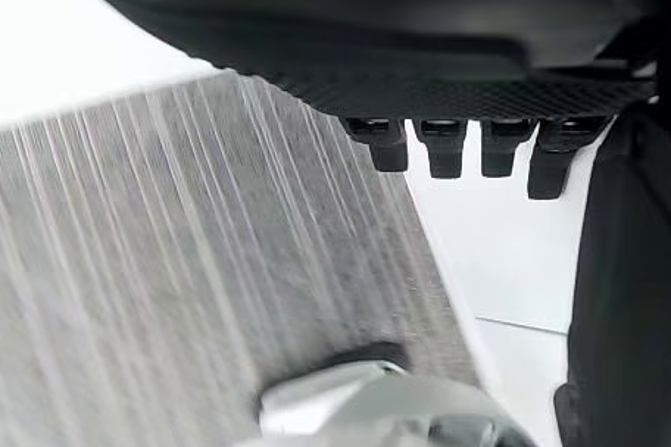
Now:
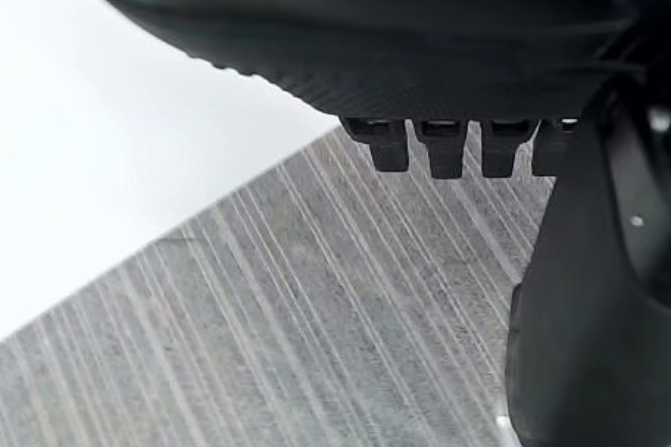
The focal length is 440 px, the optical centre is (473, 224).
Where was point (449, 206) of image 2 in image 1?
[185, 232]
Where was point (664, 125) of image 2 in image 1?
moved
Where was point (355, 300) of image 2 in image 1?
[44, 313]
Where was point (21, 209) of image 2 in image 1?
out of view
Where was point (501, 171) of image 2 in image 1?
on the gripper
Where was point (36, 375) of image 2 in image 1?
out of view
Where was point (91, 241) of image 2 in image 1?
out of view
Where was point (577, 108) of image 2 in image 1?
on the gripper
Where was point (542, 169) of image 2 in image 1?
on the gripper
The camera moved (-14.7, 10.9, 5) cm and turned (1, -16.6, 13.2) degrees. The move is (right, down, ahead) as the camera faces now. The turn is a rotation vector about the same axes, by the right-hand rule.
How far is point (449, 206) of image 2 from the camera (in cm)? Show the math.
Match in image 1: (185, 232)
Lens distortion: small
With the camera's turn undone = (185, 232) rotated by (-1, 16.6, -13.2) degrees = (349, 282)
Disparity in x = 349 − 449 = -100 px
Pixels from centre = 349 − 473 = -124 px
Depth = (focal length × move right − pixels from centre × move ahead) ÷ disparity = (440 × (-14.7) − (-124) × 5) ÷ (-100) = (-6468 − (-620)) ÷ (-100) = -5848 ÷ (-100) = 58.5 cm
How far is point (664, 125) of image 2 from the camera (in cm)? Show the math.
Match in image 1: it moved, so can't triangulate
Depth ≈ 5.2 cm
